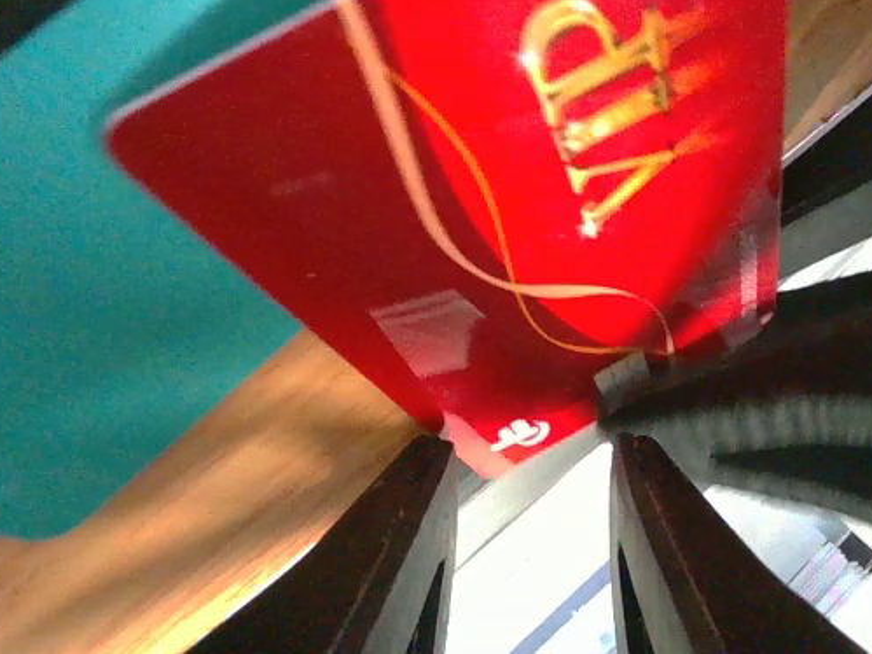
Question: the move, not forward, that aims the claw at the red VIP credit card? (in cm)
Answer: 0.4 centimeters to the left, 4.8 centimeters up.

